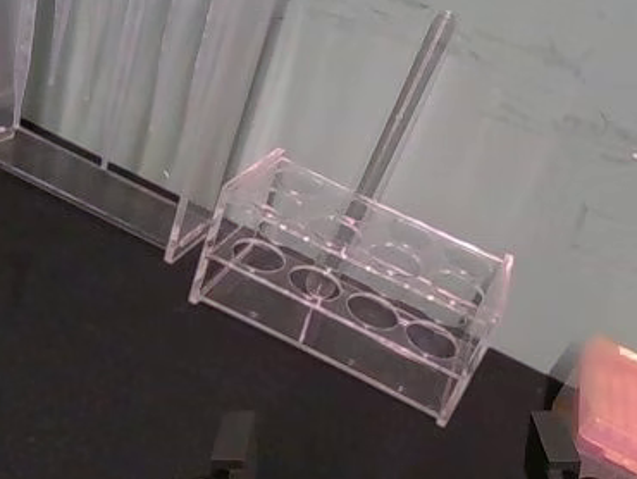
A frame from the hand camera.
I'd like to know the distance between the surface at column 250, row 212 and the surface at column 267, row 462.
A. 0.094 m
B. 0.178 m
B. 0.178 m

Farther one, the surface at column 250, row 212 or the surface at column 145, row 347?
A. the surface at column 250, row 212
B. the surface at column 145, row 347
A. the surface at column 250, row 212

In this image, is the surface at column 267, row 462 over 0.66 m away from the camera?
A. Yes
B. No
B. No

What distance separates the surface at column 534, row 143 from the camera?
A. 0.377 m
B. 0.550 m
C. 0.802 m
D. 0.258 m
A. 0.377 m

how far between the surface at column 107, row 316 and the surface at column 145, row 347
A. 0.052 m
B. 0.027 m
B. 0.027 m

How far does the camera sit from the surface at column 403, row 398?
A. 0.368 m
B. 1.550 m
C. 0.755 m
A. 0.368 m

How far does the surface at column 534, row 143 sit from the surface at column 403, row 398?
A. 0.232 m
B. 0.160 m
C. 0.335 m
B. 0.160 m

